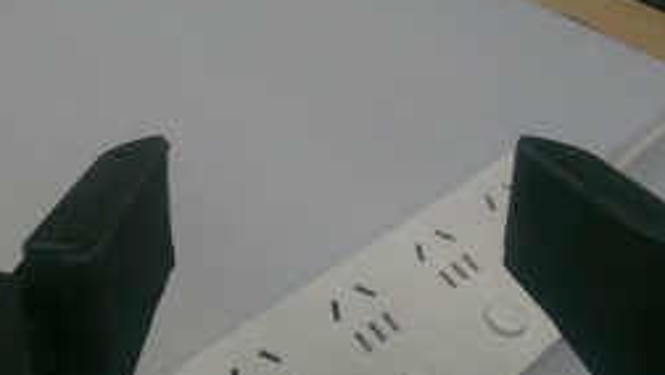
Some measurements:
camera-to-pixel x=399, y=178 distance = 28.8 centimetres.
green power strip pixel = Green power strip not found.
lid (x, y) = Not in this picture.
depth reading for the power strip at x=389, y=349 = 19.9 centimetres.
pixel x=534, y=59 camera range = 35.9 centimetres.
